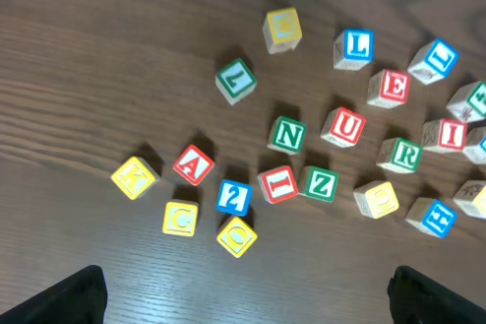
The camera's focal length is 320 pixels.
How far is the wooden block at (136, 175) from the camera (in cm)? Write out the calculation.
Physical span ≈ 3.4 cm
Edge pixels: (121, 190), (148, 165)
Span in pixels = √((148 − 121)² + (190 − 165)²) = 37 px
Distance = focal length × physical span ÷ span in pixels = 320 × 3.4 ÷ 37 = 29.4 cm
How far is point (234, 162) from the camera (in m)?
0.34
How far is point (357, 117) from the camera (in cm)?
32.1
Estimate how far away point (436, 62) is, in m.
0.33
